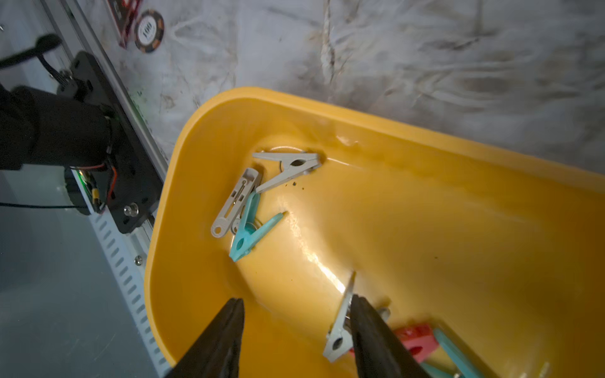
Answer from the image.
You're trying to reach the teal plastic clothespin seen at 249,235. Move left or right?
Left, that's it.
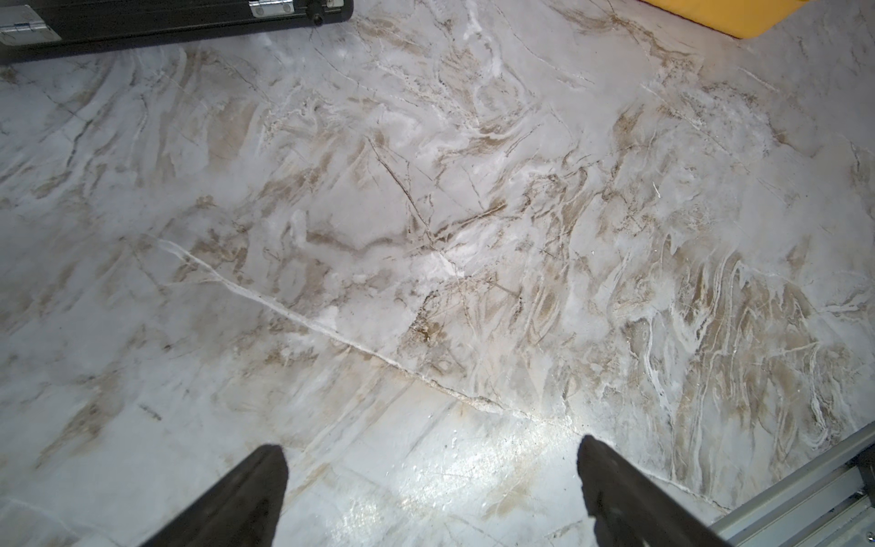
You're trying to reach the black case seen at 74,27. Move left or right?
Left, that's it.
